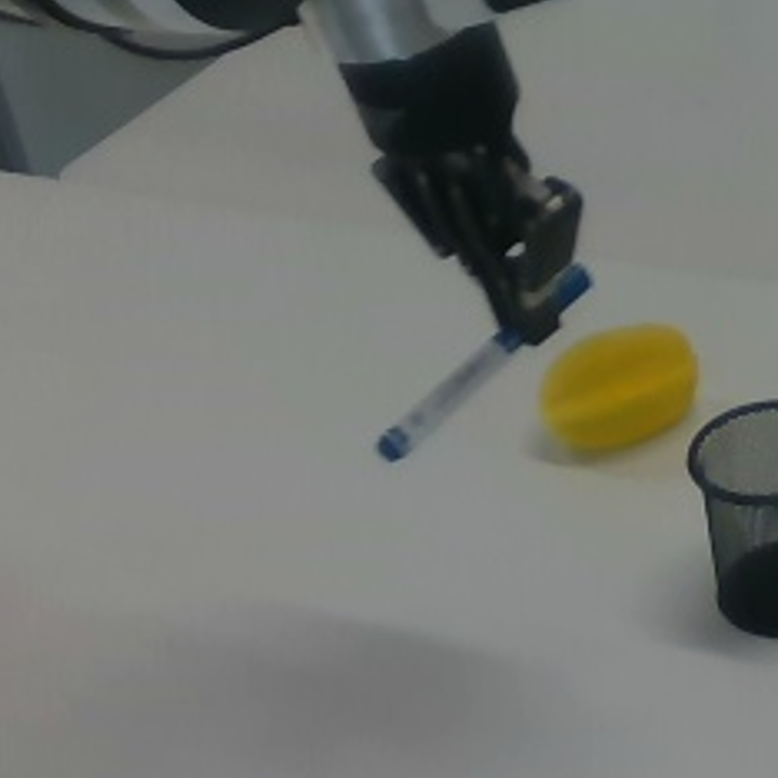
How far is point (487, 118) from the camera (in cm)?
90.6
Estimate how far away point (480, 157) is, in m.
0.916
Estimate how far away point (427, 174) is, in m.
0.949
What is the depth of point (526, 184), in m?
0.920
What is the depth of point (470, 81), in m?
0.895
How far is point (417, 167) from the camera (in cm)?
95.1
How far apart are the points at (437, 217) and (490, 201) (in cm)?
4.5
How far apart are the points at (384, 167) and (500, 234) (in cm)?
7.5
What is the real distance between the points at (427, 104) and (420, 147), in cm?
2.2
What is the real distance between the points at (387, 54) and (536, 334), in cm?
17.3
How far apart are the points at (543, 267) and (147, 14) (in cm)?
23.4
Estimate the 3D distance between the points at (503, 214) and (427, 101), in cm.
7.4
